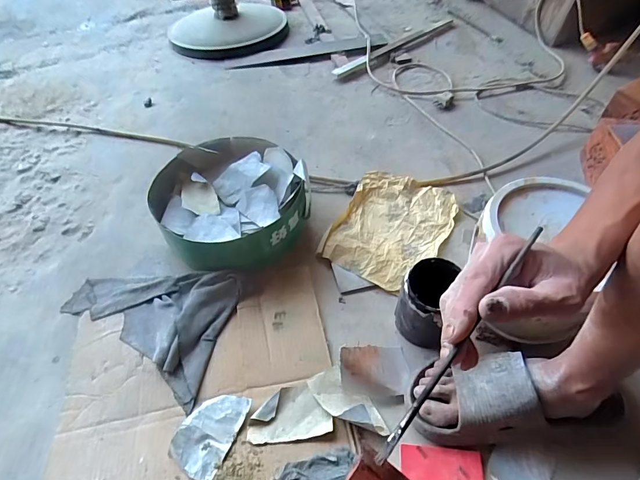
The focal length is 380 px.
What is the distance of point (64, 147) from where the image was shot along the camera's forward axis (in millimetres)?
915

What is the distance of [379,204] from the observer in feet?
2.469

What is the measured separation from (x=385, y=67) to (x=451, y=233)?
59.6 cm

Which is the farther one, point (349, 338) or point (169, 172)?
point (169, 172)

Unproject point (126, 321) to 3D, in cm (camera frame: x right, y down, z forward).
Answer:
(-30.6, 12.9, 59.8)

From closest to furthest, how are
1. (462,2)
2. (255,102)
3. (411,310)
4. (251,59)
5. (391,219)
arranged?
(411,310)
(391,219)
(255,102)
(251,59)
(462,2)

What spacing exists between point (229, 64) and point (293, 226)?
70.4 cm

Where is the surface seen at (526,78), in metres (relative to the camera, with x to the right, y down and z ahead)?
(0.544, -0.423, 0.997)

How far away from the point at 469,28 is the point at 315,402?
3.875ft

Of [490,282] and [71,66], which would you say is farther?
[71,66]

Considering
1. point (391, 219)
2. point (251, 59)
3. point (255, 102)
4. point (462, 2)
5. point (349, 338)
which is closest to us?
point (349, 338)

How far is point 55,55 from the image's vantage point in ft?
4.041

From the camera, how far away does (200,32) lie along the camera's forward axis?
46.95 inches

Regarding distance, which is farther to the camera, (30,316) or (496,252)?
(30,316)

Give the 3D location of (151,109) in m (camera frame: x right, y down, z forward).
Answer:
(-0.440, -0.340, 0.986)

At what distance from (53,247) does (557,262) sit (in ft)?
2.700

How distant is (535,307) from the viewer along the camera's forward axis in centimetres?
25.3

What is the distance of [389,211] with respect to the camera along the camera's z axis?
741 mm

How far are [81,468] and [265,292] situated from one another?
1.076 ft

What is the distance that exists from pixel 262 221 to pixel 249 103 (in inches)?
18.51

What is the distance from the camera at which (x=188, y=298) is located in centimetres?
60.3

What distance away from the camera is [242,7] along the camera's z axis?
123.6cm

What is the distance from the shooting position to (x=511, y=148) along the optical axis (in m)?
0.818
